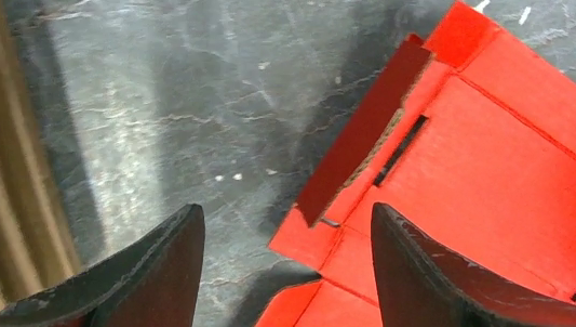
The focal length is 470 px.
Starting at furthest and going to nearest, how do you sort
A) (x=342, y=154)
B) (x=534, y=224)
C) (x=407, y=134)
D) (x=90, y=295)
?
(x=534, y=224), (x=407, y=134), (x=342, y=154), (x=90, y=295)

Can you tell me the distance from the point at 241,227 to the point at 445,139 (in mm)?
93

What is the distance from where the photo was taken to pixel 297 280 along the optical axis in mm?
204

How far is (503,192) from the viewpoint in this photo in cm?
20.7

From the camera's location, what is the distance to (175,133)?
181 millimetres

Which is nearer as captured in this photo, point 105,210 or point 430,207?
point 105,210

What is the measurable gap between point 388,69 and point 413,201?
0.064m

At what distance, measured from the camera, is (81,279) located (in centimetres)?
9.0

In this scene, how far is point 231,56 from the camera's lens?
6.98 inches

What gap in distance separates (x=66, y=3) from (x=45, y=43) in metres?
0.016

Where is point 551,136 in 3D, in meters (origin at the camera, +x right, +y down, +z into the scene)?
(0.114, -0.011, 0.200)

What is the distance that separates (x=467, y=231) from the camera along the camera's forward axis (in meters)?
0.210

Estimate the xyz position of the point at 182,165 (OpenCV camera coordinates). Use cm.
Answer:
(-4.2, 0.1, 18.4)

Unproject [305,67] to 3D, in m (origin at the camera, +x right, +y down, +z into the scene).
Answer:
(0.007, -0.038, 0.183)

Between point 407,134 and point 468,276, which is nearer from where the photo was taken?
point 468,276

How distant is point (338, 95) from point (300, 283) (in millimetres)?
82

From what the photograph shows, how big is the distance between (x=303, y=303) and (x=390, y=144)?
0.254ft

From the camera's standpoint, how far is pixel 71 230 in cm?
18.3

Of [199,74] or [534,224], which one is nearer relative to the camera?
[199,74]

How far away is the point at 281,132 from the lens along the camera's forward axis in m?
0.187

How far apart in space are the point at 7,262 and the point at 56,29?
8.1cm

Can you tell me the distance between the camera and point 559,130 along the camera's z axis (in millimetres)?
199

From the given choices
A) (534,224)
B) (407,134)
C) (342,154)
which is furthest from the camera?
(534,224)
